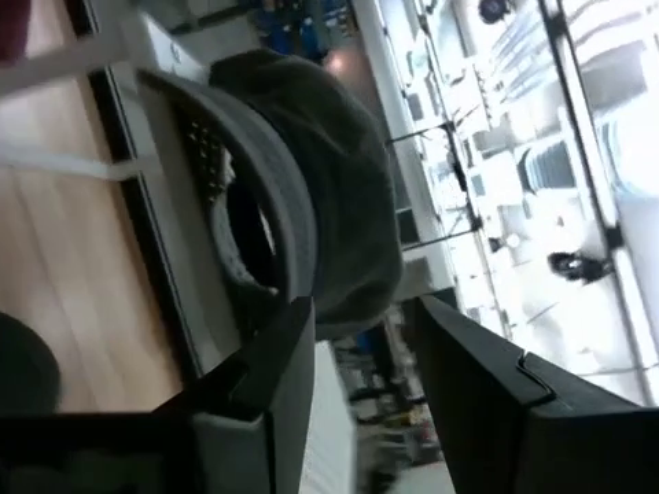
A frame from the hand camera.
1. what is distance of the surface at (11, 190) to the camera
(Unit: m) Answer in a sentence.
By my estimate, the surface at (11, 190) is 0.30 meters from the camera.
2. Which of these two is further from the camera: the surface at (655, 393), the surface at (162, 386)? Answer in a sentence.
Depth comparison of the surface at (655, 393) and the surface at (162, 386): the farther is the surface at (655, 393).
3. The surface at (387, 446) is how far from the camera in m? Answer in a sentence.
From the lens, the surface at (387, 446) is about 5.38 meters away.
